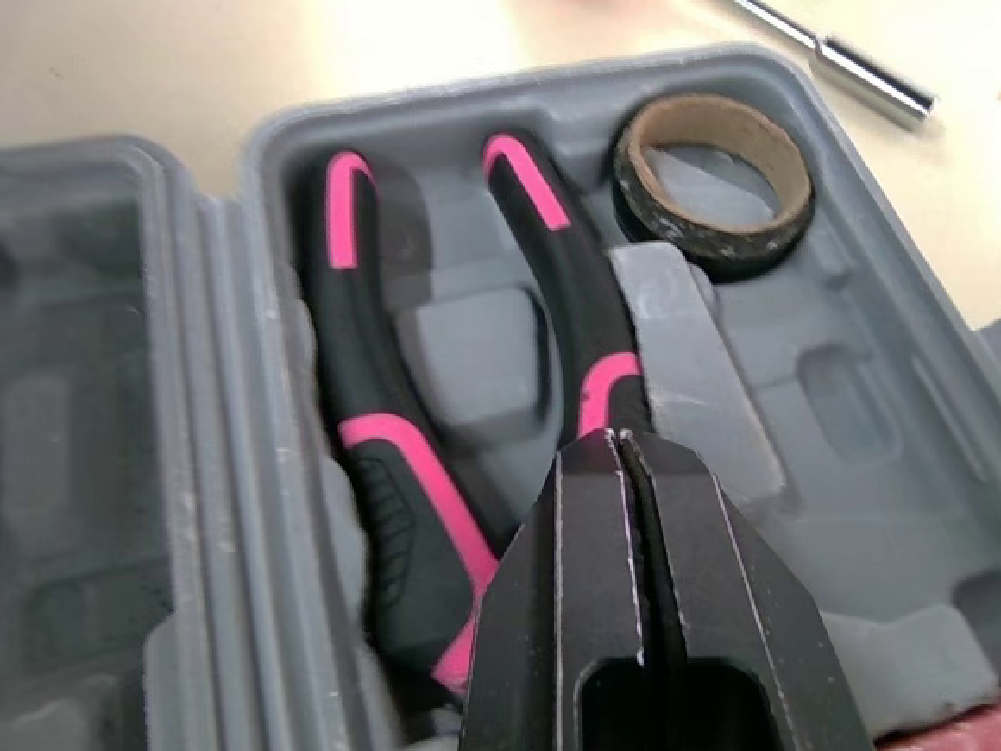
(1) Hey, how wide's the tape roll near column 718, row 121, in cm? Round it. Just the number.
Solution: 4
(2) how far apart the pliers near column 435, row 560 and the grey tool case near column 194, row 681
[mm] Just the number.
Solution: 33
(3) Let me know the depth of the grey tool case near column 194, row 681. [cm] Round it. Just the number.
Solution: 8
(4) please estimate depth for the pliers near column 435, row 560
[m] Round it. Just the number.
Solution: 0.10
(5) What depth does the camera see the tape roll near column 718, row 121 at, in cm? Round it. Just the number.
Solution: 14
